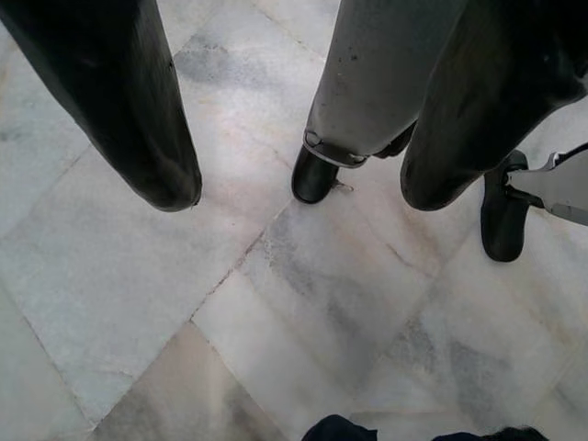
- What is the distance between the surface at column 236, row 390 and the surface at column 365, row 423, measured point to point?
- 21.4cm
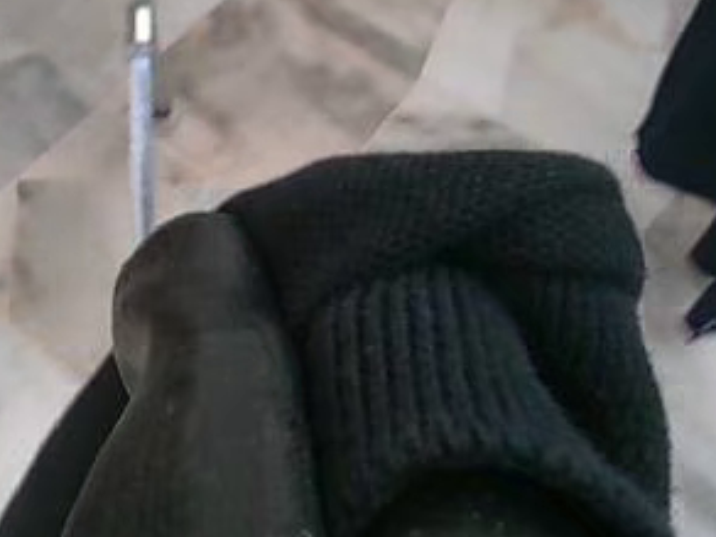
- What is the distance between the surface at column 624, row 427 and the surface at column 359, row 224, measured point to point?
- 2.5cm
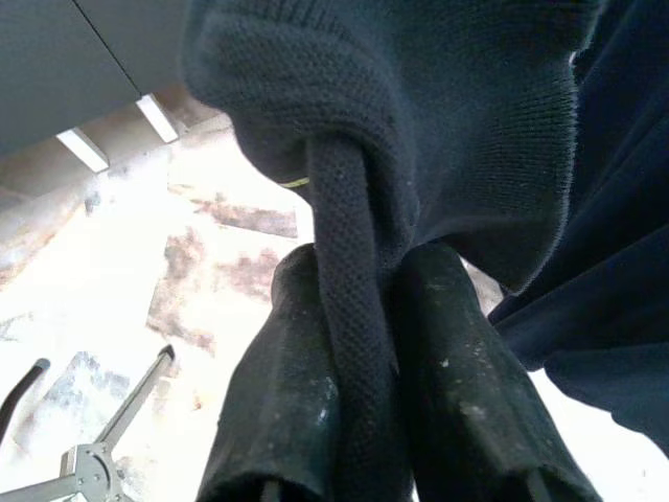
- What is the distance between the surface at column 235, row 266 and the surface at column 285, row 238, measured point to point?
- 11.7cm
